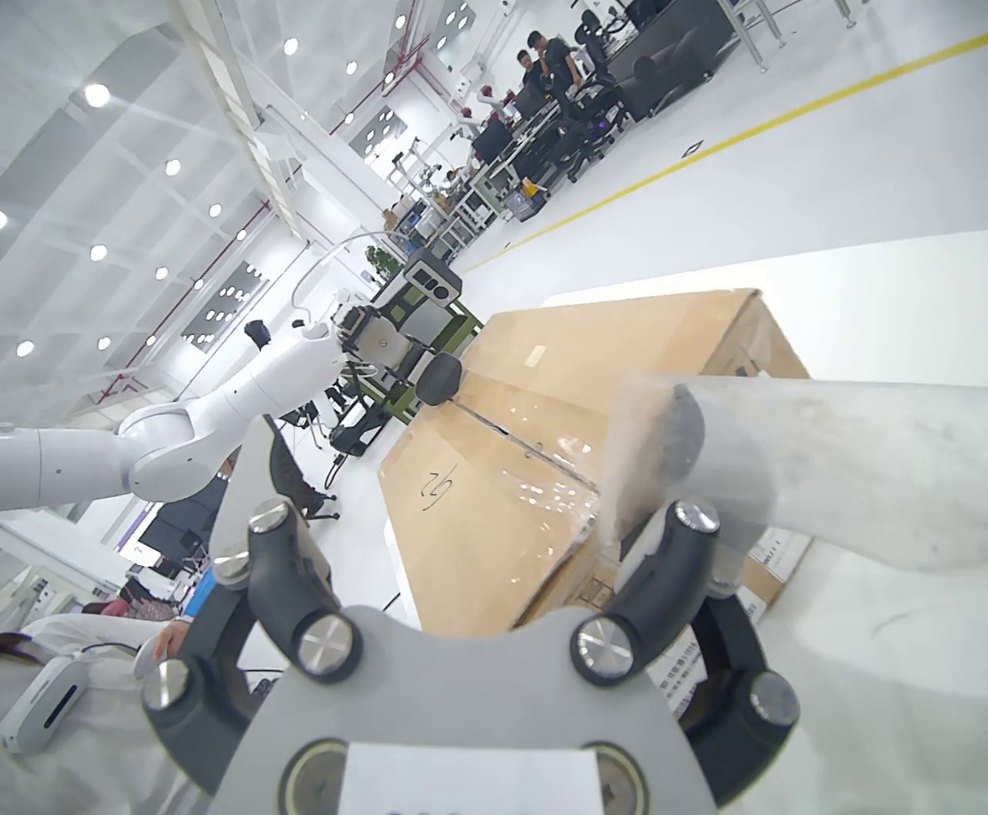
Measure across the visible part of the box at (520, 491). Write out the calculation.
Real size ≈ 24.0 cm
Edges: (418, 607), (697, 293)
Size in the image = sqrt((697 - 418)^2 + (607 - 293)^2) = 420 px
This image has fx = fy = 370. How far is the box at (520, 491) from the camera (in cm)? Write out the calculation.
Distance from the camera = focal length * real size / size in the image = 370 * 24.0 / 420 = 21.1 cm
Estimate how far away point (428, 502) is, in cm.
29.1
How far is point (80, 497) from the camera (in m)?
0.392
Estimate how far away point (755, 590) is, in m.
0.210
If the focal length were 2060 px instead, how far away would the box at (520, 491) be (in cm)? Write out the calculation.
Distance from the camera = focal length * real size / size in the image = 2060 * 24.0 / 420 = 117.7 cm
